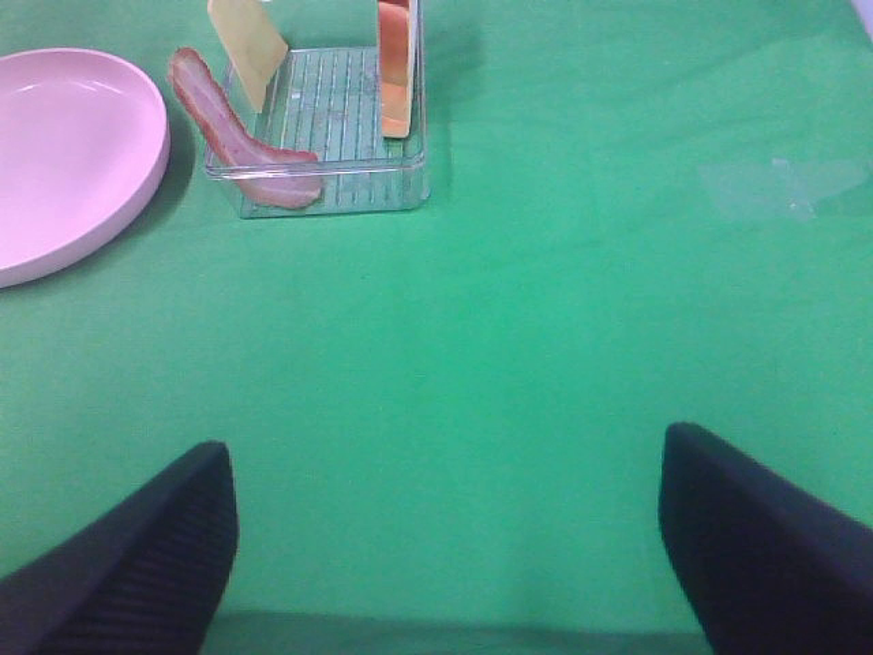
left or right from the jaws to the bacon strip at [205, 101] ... Left
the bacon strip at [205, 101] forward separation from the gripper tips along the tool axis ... 310 millimetres
